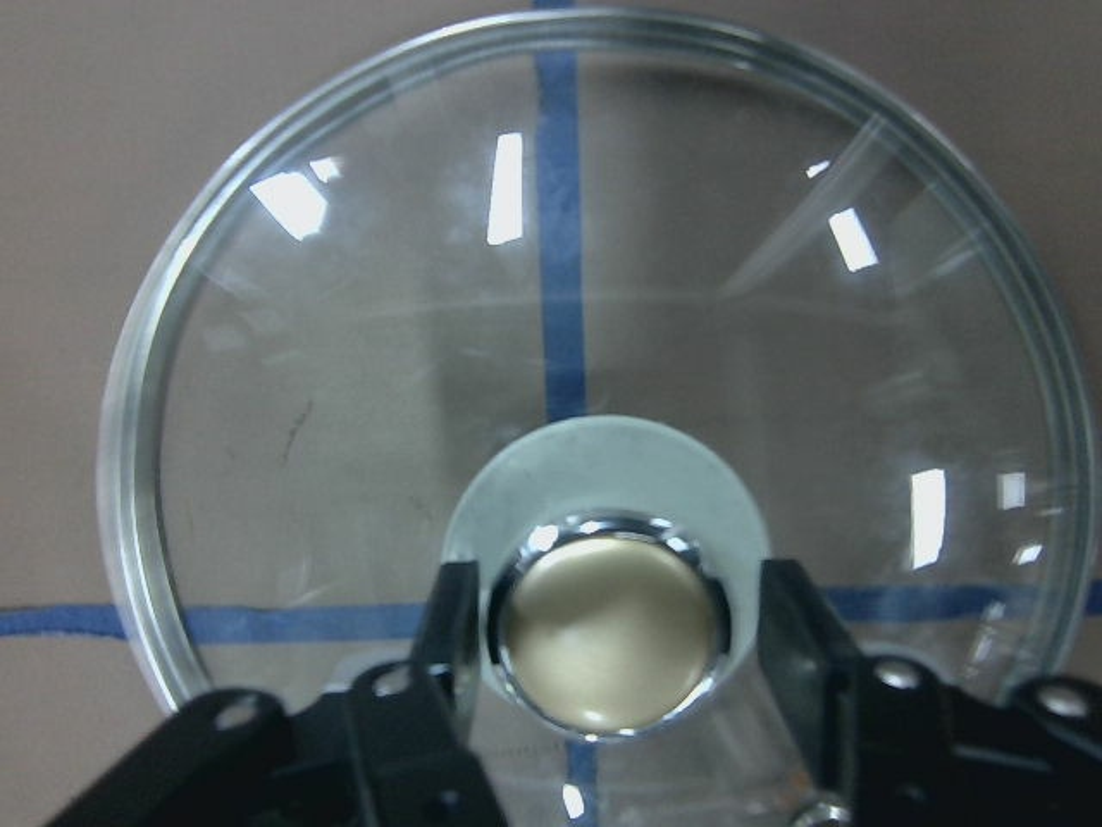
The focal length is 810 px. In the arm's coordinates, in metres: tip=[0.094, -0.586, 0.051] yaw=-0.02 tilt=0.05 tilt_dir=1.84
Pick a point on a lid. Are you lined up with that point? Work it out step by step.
Lid: pixel (534, 219)
Going straight down, the gripper lands at: (622, 606)
Gap right in the picture ≈ -0.019 m
Gap up in the picture ≈ 0.078 m
Picture right, in the arm's axes = (cos(yaw), sin(yaw)) = (cos(-0.02), sin(-0.02)) = (1.000, -0.020)
Picture up, in the arm's axes = (-sin(yaw), cos(yaw)) = (0.020, 1.000)
Move = gap right * picture right + gap up * picture up = -0.019 * (1.000, -0.020) + 0.078 * (0.020, 1.000) = (-0.017, 0.078) m
Target = tip + move = (0.094, -0.586) + (-0.017, 0.078) = (0.077, -0.508) m
Length of the move = sqrt((-0.017)^2 + 0.078^2) = 0.080 m
Lined up (within 0.02 m)? 0.080 >= 0.02, so no
